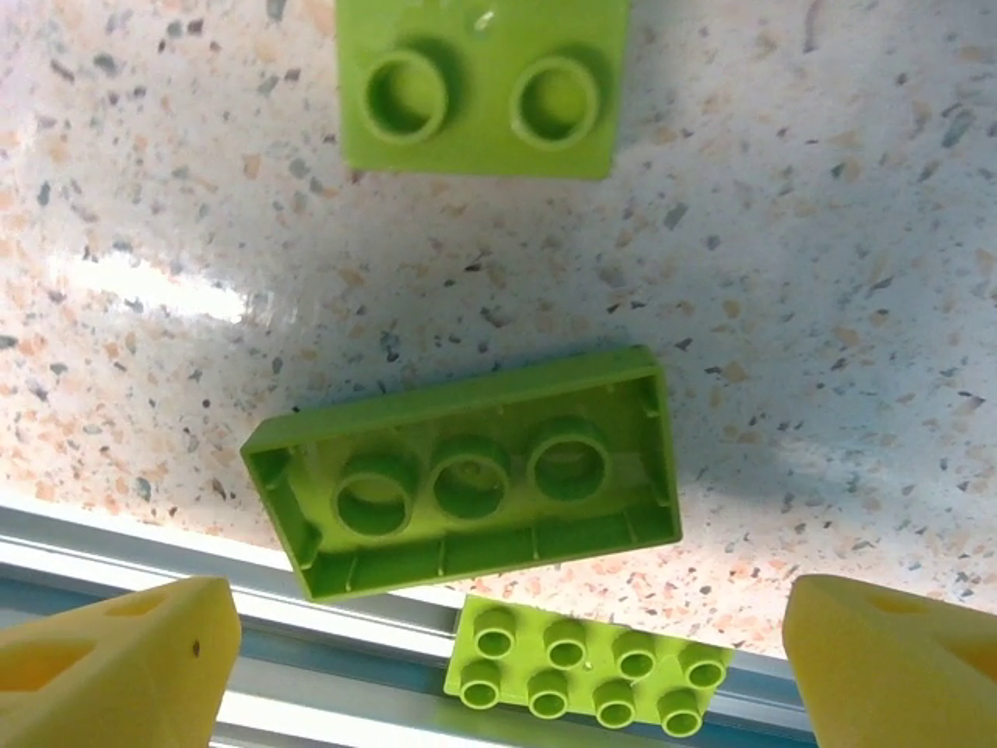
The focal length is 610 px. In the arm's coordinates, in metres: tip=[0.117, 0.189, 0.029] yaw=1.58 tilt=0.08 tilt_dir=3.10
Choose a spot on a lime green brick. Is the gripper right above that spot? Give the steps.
Lime green brick: at (549, 663)
Spot straight below the gripper: (508, 550)
Gap right in the picture ~ 0.010 m
Gap up in the picture ~ -0.045 m
Picture right, in the arm's axes = (cos(yaw), sin(yaw)) = (cos(1.58), sin(1.58)) = (-0.009, 1.000)
Picture up, in the arm's axes = (-sin(yaw), cos(yaw)) = (-1.000, -0.009)
Move = gap right * picture right + gap up * picture up = 0.010 * (-0.009, 1.000) + (-0.045) * (-1.000, -0.009) = (0.045, 0.010) m
Goal = tip + move = (0.117, 0.189) + (0.045, 0.010) = (0.162, 0.199) m
Distance to move = sqrt(0.045**2 + 0.010**2) = 0.046 m
Lined up (within 0.02 m)? 0.046 >= 0.02, so no
